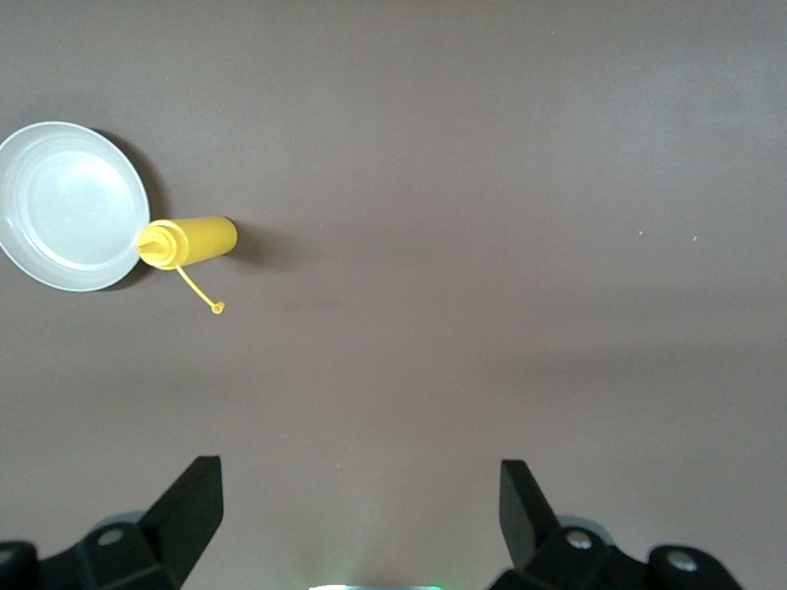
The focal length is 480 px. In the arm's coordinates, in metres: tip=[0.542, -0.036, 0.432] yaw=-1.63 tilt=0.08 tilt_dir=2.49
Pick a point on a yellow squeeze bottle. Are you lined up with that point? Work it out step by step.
Yellow squeeze bottle: pixel (170, 245)
Going straight down, the gripper lands at: (400, 281)
Error right in the picture ≈ -0.206 m
Error up in the picture ≈ 0.058 m
Picture right, in the arm's axes = (cos(yaw), sin(yaw)) = (cos(-1.63), sin(-1.63)) = (-0.059, -0.998)
Picture up, in the arm's axes = (-sin(yaw), cos(yaw)) = (0.998, -0.059)
Move = error right * picture right + error up * picture up = -0.206 * (-0.059, -0.998) + 0.058 * (0.998, -0.059) = (0.070, 0.202) m
Goal = tip + move = (0.542, -0.036) + (0.070, 0.202) = (0.612, 0.166) m
Length of the move = sqrt(0.070^2 + 0.202^2) = 0.214 m
Lined up (within 0.02 m)? 0.214 >= 0.02, so no
